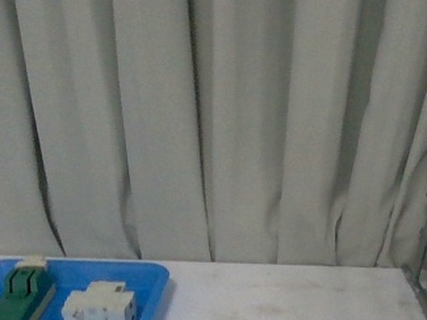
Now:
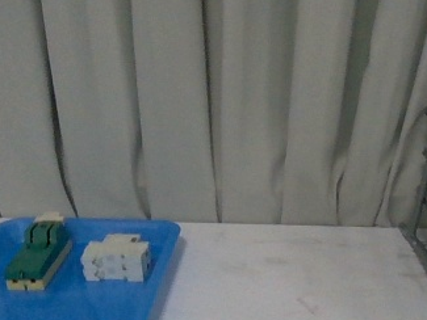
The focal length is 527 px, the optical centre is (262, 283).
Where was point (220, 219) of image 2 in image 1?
[213, 258]
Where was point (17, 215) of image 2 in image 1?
[1, 253]
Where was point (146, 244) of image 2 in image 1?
[131, 295]
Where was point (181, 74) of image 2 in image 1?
[168, 112]
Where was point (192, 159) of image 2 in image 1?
[181, 199]
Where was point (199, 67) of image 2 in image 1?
[187, 105]
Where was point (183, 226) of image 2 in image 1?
[173, 267]
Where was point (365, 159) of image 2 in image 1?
[366, 200]
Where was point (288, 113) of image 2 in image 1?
[283, 152]
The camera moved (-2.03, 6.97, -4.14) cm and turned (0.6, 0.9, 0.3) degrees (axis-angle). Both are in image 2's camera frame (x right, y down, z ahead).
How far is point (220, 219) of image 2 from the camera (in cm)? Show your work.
In image 1: (213, 258)
Lens distortion: small
Without the rotation = (213, 258) rotated by (-0.6, -0.9, -0.3) degrees = (205, 264)
Disparity in y = 264 - 219 = 45 px
Pixels from centre = 264 - 283 = -19 px
Depth = (focal length · move down - pixels from centre · move ahead) / disparity = (527 · 6.97 - (-19) · (-4.14)) / 45 = (3673.19 - 78.66) / 45 = 3594.53 / 45 = 79.9 cm
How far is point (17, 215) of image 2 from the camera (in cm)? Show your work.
In image 1: (1, 253)
Lens distortion: small
Without the rotation = (1, 253) rotated by (-0.6, -0.9, -0.3) degrees = (-9, 260)
Disparity in y = 260 - 215 = 45 px
Pixels from centre = 260 - 283 = -23 px
Depth = (focal length · move down - pixels from centre · move ahead) / disparity = (527 · 6.97 - (-23) · (-4.14)) / 45 = (3673.19 - 95.22) / 45 = 3577.97 / 45 = 79.5 cm
